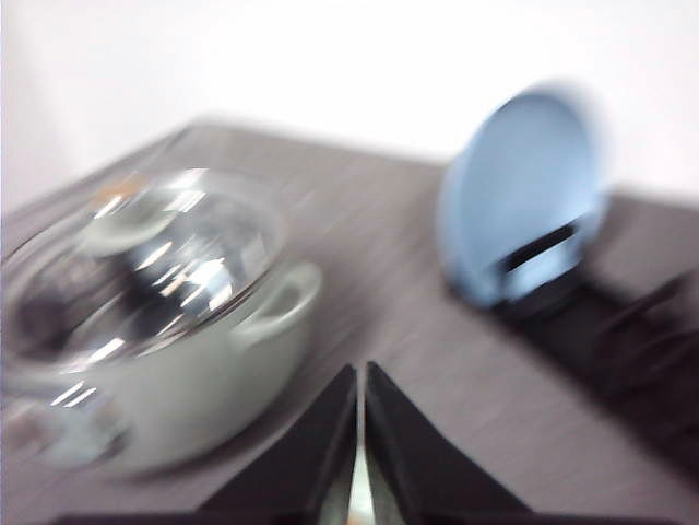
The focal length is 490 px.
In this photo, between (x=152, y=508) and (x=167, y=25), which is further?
(x=167, y=25)

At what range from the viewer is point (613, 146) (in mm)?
655

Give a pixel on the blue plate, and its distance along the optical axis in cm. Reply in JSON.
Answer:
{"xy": [525, 208], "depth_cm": 50.5}

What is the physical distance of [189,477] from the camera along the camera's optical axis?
39.8cm

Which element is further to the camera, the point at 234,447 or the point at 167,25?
the point at 167,25

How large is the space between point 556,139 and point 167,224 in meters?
0.372

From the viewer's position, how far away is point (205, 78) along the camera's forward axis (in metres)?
1.011

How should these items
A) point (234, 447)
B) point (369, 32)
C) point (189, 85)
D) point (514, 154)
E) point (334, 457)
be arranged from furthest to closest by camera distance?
point (189, 85) → point (369, 32) → point (514, 154) → point (234, 447) → point (334, 457)

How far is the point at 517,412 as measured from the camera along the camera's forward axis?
16.26 inches

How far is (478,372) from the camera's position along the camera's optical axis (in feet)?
1.478

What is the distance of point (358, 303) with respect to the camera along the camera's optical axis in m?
0.542

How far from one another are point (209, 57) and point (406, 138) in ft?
1.449

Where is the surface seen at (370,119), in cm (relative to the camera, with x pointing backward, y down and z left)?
(-85.6, -24.4, -2.0)

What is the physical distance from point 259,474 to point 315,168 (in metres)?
0.764

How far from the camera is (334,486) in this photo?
0.081 metres

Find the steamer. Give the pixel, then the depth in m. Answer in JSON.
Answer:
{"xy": [164, 316], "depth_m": 0.506}

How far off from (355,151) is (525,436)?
1.892ft

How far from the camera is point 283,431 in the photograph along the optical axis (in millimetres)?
422

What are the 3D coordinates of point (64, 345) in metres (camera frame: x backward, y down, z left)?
(-0.451, 0.076, 0.267)
